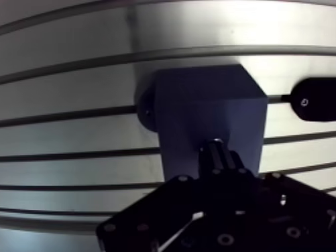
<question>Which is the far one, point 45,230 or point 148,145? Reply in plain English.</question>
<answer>Point 45,230, by depth.</answer>
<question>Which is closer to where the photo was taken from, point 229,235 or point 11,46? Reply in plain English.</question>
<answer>Should be point 229,235.</answer>
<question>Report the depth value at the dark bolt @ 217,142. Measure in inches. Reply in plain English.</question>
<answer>Somewhere near 6.8 in.</answer>
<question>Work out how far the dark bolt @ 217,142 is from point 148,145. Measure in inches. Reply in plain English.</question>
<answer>Just about 4.2 in.</answer>
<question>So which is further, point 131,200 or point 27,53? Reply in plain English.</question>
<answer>I'd go with point 131,200.</answer>
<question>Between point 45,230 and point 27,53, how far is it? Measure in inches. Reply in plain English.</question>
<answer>Straight line: 10.3 in.</answer>
